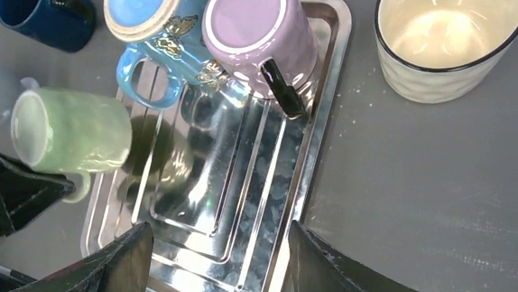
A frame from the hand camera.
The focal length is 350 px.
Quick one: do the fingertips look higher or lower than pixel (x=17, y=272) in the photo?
The fingertips are higher in the photo.
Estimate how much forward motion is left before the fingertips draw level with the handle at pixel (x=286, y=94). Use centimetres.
16.7 cm ahead.
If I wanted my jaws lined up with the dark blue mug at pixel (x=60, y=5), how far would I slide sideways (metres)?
About 0.198 m to the left, I think.
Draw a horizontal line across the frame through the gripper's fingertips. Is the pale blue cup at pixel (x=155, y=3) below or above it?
In the frame, the pale blue cup at pixel (x=155, y=3) is above the gripper's fingertips.
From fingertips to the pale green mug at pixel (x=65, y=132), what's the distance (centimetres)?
About 23.4 cm.
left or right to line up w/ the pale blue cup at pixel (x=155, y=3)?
I'm going with left.
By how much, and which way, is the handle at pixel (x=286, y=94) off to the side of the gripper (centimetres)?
From here, 5.2 cm to the right.
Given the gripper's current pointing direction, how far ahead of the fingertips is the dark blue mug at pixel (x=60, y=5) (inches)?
Close to 13.8 in.
